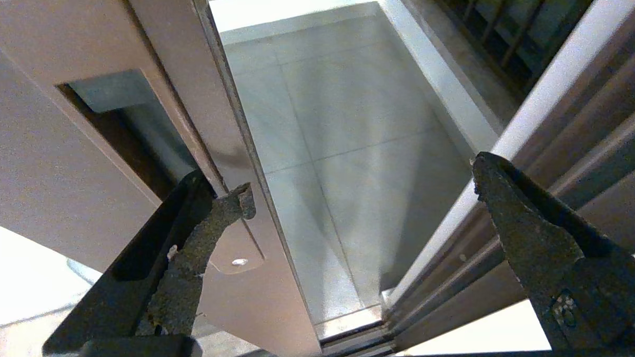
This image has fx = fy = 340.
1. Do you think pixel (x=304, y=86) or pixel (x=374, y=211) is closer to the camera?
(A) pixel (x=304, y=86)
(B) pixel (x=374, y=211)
B
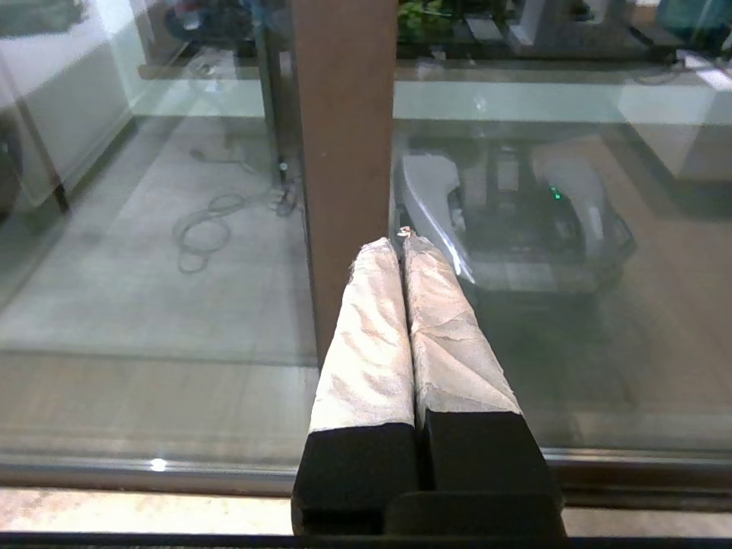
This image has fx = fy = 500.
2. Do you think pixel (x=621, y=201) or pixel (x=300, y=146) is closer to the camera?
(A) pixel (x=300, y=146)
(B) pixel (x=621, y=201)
A
